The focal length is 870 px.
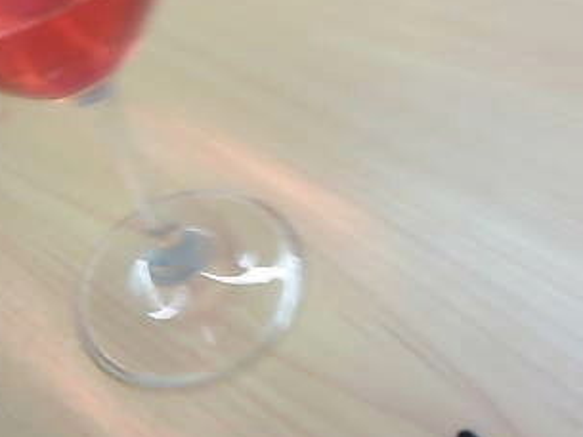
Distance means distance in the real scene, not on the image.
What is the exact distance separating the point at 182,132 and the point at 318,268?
0.09m

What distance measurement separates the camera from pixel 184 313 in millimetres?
284

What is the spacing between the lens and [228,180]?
320 mm

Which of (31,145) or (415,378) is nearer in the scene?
(415,378)

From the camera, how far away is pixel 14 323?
0.30 meters

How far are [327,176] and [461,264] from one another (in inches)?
2.35

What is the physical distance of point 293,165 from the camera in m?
0.32

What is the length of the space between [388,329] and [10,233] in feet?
0.50

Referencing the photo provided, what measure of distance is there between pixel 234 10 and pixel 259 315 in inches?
6.68

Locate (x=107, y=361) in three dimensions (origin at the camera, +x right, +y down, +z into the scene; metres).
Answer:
(-0.058, 0.046, 0.279)

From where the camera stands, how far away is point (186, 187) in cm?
32.3

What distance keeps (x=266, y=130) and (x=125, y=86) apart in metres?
0.08

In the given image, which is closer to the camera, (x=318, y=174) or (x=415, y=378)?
(x=415, y=378)

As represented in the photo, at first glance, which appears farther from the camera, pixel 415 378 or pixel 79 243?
pixel 79 243

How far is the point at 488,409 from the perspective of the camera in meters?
0.24

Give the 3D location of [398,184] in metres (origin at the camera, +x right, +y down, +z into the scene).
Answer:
(0.036, -0.012, 0.300)

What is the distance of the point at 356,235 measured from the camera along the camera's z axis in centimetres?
28.9

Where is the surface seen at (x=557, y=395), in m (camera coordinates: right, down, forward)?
(0.068, 0.045, 0.241)

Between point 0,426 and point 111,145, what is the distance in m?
0.12

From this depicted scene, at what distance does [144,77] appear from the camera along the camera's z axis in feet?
1.23

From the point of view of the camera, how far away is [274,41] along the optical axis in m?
0.37
